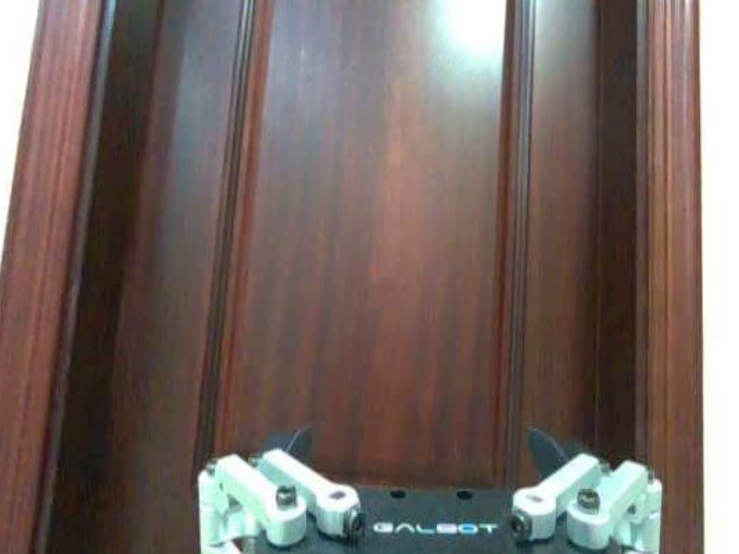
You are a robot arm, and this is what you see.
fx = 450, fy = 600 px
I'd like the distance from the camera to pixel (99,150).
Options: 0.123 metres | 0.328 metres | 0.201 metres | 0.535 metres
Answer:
0.535 metres
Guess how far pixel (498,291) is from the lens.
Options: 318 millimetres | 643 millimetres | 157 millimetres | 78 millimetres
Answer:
643 millimetres
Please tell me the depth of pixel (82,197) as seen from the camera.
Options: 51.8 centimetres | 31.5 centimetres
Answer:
51.8 centimetres
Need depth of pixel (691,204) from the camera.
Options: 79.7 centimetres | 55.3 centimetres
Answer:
55.3 centimetres
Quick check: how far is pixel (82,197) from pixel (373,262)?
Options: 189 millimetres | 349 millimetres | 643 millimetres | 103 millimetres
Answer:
349 millimetres
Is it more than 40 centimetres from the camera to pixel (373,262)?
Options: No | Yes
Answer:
Yes
